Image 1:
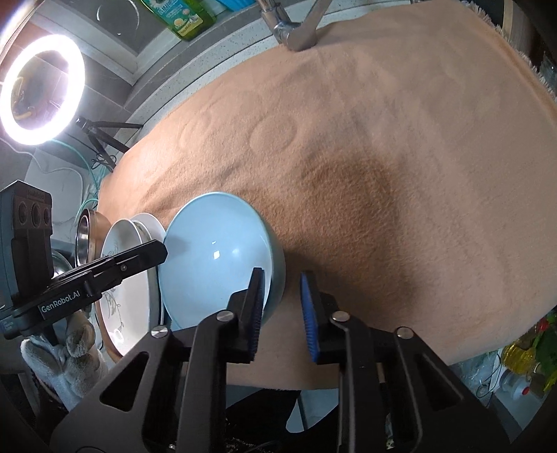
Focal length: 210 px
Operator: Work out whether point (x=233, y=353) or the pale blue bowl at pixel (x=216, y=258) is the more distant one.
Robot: The pale blue bowl at pixel (x=216, y=258).
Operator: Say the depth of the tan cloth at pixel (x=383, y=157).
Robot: 0.167 m.
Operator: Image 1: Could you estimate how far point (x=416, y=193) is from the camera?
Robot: 0.151 m.
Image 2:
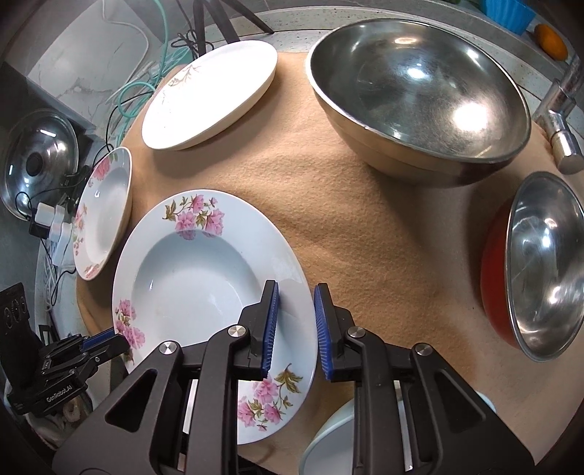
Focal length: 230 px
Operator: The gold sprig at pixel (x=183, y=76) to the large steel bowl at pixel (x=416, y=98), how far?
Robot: 0.292 m.
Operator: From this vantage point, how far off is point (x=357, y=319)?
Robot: 0.120 m.
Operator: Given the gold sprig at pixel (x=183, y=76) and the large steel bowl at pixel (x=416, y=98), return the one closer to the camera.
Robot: The large steel bowl.
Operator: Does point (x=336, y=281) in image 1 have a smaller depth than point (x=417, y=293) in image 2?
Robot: No.
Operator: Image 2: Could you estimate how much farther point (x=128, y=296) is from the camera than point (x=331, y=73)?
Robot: 0.038 m.
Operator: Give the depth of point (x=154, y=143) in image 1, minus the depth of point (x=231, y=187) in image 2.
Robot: 0.169 m.
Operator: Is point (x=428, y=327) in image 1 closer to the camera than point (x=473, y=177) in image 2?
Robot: No.
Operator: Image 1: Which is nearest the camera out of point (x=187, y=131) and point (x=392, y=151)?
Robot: Point (x=392, y=151).
